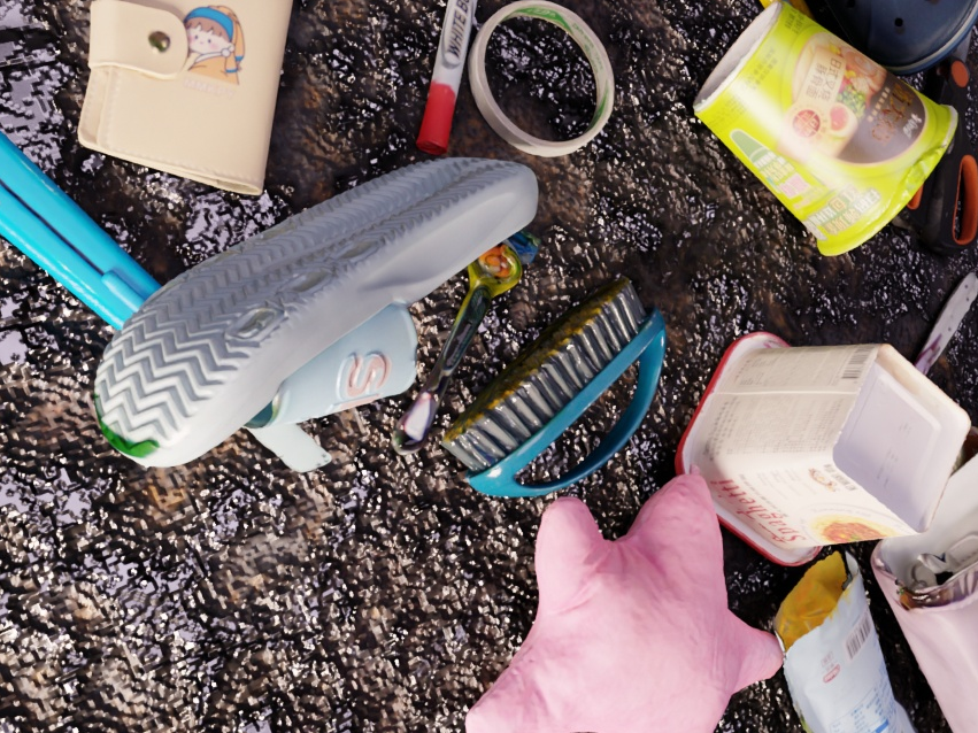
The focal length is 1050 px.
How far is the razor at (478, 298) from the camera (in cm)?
54.9
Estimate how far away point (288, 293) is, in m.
0.447
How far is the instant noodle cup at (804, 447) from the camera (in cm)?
58.9
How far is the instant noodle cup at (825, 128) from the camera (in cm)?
62.5
